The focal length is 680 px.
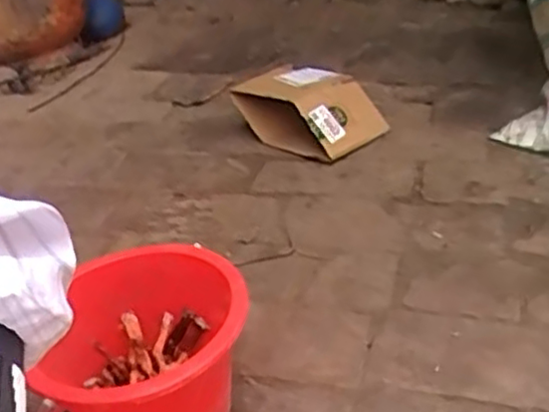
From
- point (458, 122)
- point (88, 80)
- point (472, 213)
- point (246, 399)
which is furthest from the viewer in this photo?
point (88, 80)

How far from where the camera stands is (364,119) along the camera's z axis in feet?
3.369

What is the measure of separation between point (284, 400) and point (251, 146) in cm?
52.8

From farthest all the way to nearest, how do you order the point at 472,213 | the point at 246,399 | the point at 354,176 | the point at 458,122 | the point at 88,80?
the point at 88,80
the point at 458,122
the point at 354,176
the point at 472,213
the point at 246,399

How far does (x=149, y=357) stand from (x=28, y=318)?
33.3cm

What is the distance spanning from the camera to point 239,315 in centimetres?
53.3

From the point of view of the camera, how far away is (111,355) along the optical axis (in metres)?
0.594

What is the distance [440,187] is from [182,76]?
67.1 cm

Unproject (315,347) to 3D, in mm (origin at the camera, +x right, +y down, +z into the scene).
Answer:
(40, 140, 671)

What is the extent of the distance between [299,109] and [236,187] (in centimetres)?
14.8

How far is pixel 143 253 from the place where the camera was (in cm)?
61.1

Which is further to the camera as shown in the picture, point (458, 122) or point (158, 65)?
point (158, 65)

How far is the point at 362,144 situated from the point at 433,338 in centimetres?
40.9

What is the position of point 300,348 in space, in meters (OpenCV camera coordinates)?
(0.025, 0.140, 0.667)

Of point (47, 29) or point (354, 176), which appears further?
point (47, 29)

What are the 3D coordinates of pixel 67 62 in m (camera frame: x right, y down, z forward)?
(-0.455, -0.315, 1.483)

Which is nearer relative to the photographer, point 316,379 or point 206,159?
point 316,379

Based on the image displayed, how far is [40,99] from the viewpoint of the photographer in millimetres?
1365

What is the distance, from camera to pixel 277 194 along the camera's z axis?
93.5cm

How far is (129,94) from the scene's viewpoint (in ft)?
4.478

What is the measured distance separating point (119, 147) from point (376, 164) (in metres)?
0.432

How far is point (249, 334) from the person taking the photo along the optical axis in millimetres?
685

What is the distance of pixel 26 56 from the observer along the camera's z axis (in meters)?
1.441
